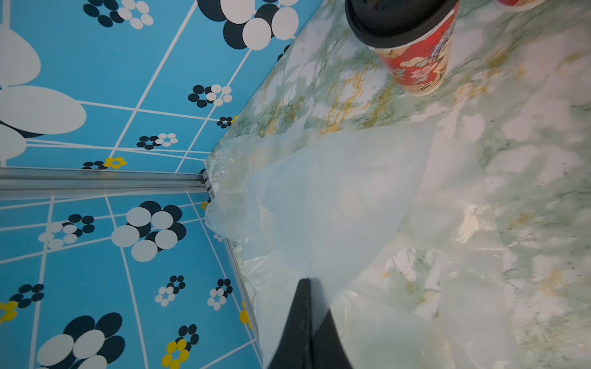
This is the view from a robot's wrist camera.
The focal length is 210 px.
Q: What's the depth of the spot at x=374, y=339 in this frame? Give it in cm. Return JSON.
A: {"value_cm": 31.2}
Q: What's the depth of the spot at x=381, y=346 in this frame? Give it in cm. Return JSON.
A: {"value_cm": 30.6}
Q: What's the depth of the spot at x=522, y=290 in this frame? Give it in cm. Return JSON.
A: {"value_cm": 22.7}
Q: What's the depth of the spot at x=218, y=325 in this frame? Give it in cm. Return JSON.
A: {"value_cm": 45.1}
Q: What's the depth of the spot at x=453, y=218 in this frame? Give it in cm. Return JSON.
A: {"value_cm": 26.2}
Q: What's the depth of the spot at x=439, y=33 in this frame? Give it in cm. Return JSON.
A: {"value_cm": 16.6}
